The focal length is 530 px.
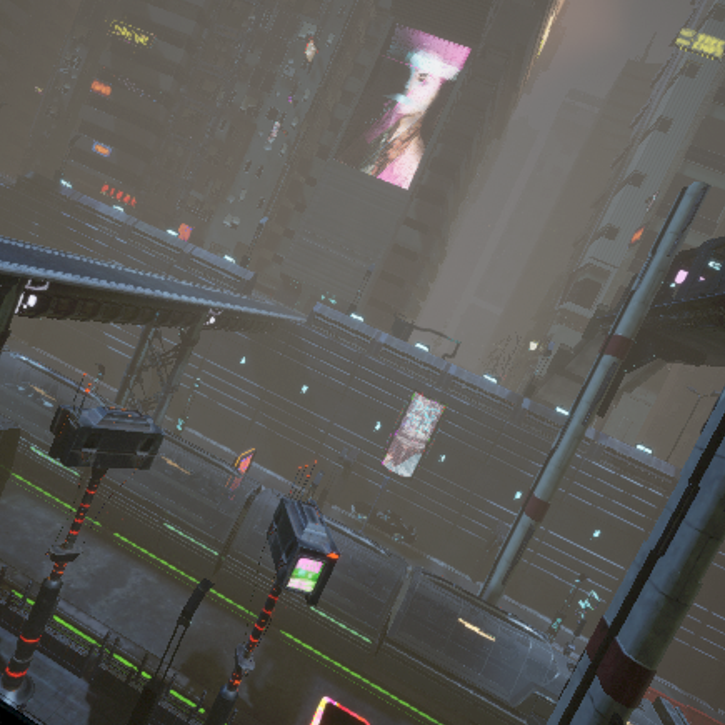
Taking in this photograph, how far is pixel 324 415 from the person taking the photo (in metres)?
43.0

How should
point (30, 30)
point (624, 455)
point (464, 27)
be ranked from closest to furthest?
point (624, 455)
point (464, 27)
point (30, 30)

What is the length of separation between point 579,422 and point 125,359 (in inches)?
1432

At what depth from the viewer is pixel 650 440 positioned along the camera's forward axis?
243ft

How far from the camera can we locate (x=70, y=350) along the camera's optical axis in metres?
46.4

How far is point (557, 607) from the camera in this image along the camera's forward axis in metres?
40.4

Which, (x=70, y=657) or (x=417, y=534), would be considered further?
(x=417, y=534)

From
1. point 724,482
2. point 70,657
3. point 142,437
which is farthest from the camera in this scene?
point 70,657

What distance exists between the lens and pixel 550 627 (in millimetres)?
35674

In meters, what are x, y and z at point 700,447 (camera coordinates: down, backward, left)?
(2.25, -14.50, -8.94)

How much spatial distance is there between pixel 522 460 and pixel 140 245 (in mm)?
36458

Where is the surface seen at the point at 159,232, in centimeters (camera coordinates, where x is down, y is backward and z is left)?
(-1127, -4541, 1768)

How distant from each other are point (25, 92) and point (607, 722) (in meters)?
85.3

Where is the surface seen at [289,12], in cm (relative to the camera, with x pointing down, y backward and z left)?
(-3650, -5483, 775)

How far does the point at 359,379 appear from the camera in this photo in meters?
42.1

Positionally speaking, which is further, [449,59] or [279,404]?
[449,59]

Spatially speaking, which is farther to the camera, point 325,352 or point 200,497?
point 325,352

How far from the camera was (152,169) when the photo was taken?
5608 centimetres

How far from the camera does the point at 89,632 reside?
20420mm

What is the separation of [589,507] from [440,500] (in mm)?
10636

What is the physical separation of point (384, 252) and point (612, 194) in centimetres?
3035

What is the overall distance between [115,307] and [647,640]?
21.2 m

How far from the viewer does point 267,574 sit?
25363 mm
